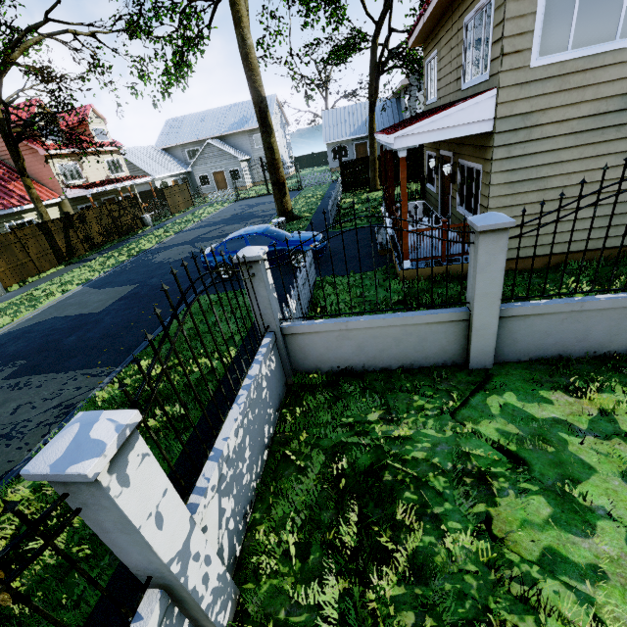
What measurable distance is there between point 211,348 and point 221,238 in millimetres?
12148

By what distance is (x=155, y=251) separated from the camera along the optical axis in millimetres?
17938

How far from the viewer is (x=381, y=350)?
5.20 meters

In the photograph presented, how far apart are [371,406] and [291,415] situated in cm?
124

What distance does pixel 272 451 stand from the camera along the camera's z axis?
4.46 m

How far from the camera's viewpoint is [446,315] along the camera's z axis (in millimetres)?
4723

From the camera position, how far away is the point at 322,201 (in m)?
22.0

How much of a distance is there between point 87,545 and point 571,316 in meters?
6.97

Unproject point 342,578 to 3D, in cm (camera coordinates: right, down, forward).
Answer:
(27, 249, 294)

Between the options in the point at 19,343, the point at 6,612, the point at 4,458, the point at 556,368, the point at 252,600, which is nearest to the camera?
the point at 252,600

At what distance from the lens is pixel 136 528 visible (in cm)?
192

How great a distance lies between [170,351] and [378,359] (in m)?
3.54

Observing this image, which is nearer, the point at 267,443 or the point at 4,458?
the point at 267,443

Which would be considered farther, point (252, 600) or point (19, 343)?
point (19, 343)

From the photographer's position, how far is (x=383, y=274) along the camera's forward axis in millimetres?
8898

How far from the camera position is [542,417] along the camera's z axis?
4.02 metres

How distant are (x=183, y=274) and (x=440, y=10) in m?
11.9

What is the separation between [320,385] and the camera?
5.37 metres

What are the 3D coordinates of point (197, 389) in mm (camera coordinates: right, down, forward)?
(-2163, 1414, 5840)

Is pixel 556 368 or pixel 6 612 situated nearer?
pixel 6 612

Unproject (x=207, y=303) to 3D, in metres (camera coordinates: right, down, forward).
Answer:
(-3.22, -0.31, 9.50)

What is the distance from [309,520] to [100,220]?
962 inches

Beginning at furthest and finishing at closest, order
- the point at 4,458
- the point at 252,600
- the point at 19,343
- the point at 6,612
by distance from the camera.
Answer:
1. the point at 19,343
2. the point at 4,458
3. the point at 6,612
4. the point at 252,600
